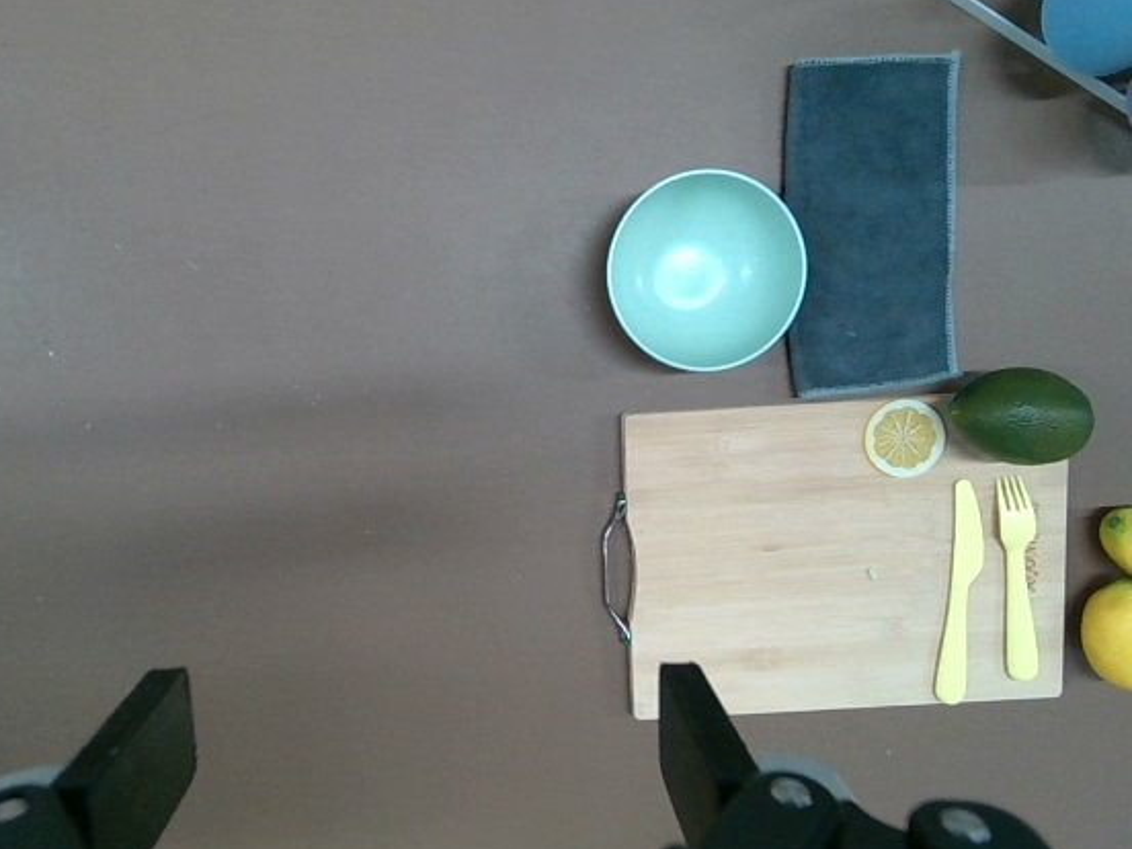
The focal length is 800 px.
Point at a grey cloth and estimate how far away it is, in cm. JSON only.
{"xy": [870, 119], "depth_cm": 56.2}
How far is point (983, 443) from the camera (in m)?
0.54
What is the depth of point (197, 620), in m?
0.61
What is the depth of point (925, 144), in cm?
56.4
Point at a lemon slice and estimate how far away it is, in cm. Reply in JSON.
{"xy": [907, 431], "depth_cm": 57.6}
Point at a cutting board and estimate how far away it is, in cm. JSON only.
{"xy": [792, 564], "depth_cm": 59.0}
